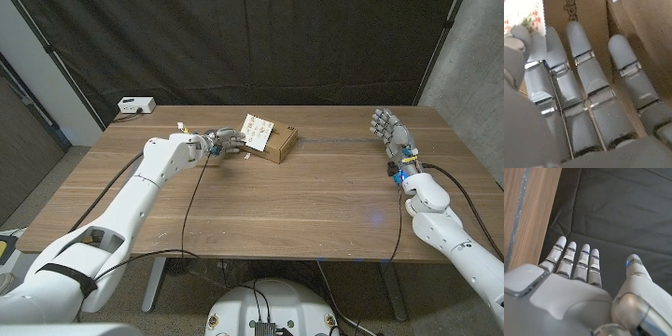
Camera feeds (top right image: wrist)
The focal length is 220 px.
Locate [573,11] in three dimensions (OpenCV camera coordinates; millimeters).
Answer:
(-13, -52, 177)

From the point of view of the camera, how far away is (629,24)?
7.04 inches

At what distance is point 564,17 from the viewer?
0.569ft

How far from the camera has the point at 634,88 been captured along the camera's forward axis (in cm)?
13.2

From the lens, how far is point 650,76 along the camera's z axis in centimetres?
17.7

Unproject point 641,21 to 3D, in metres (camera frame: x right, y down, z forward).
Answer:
(0.037, -0.041, 0.170)

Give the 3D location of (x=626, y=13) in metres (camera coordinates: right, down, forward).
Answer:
(0.028, -0.050, 0.178)

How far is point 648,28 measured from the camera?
167 mm

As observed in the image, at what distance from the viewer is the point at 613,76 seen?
0.196 m

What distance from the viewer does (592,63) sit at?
5.43 inches

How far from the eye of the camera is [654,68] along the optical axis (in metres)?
0.172

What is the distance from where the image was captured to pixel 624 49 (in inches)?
5.81
